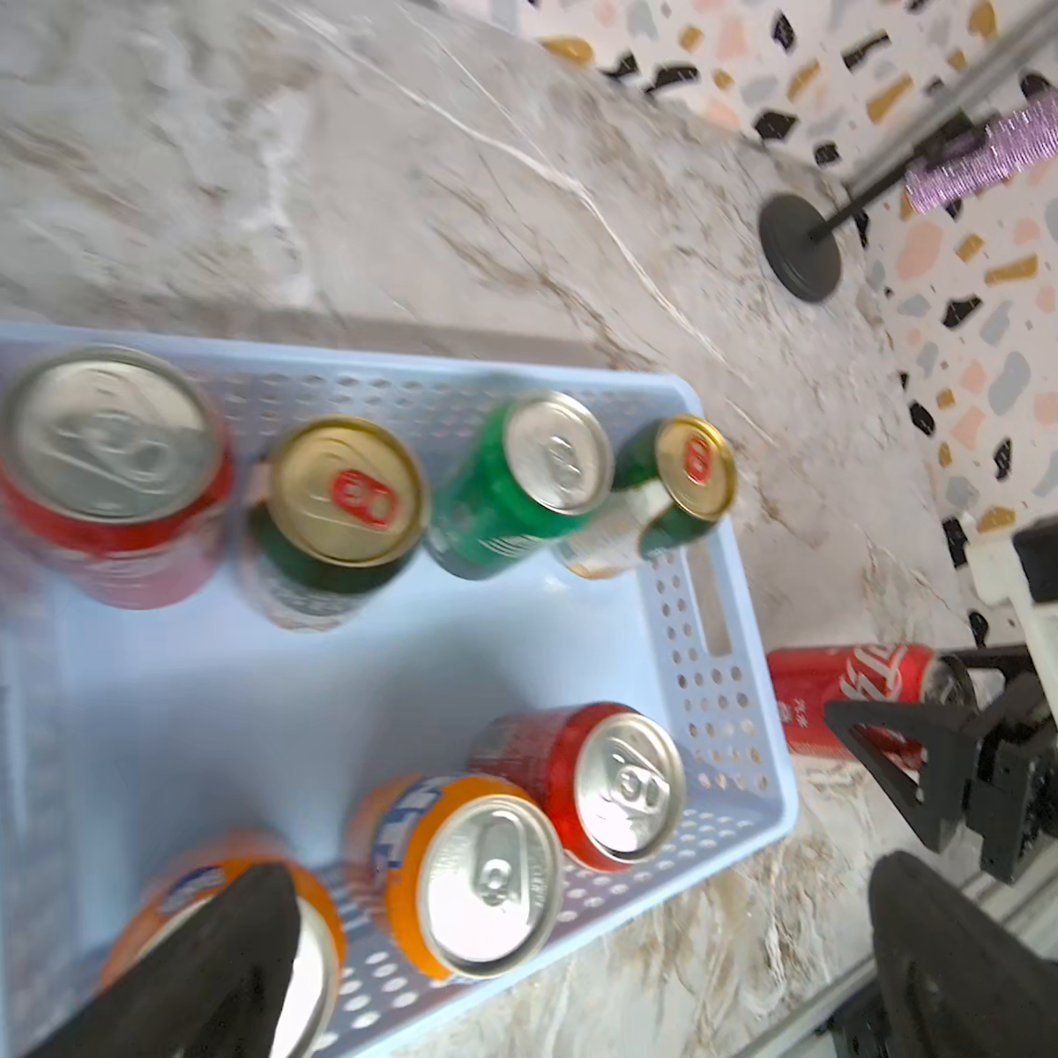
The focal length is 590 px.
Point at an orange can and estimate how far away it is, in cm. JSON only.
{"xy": [453, 850], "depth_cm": 20.1}
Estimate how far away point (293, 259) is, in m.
0.34
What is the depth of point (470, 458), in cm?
26.9
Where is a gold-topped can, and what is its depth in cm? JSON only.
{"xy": [676, 472], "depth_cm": 29.7}
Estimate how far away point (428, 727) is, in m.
0.32
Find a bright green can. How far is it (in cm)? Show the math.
Position in the image: (530, 482)
Opposite edges: (470, 453), (571, 531)
Size in the image = √((571 - 470)² + (531 - 453)²) = 128 px
Physical size ≈ 5.5 cm
Distance from the camera = focal length × physical size / size in the image = 590 × 5.5 / 128 = 25.4 cm
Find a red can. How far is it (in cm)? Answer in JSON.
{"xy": [107, 453], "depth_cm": 17.6}
